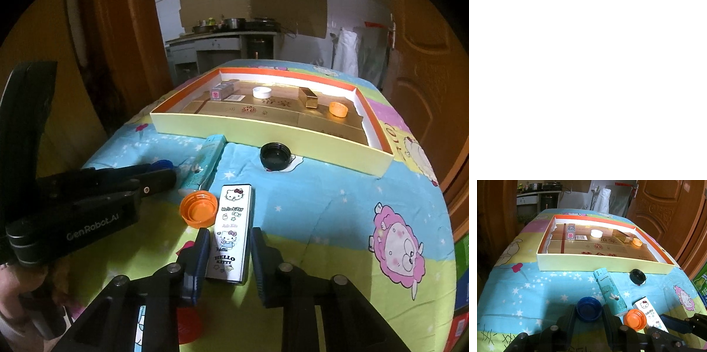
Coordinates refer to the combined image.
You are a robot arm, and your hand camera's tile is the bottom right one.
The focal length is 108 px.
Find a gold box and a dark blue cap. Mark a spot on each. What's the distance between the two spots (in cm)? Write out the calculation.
Gold box: at (623, 237), depth ≈ 26.4 cm
Dark blue cap: at (589, 310), depth ≈ 12.6 cm
Offset in the image plane ≈ 17.7 cm
Depth offset = 26.4 − 12.6 = 13.8 cm
Straight-line distance = √(offset in the image plane² + depth offset²) = √(17.7² + 13.8²) = 22.4 cm
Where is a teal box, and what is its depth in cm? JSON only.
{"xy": [610, 292], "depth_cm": 14.4}
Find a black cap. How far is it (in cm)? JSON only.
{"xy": [637, 277], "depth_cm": 17.8}
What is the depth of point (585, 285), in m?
0.15
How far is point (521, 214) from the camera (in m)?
1.33
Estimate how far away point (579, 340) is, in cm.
10.2
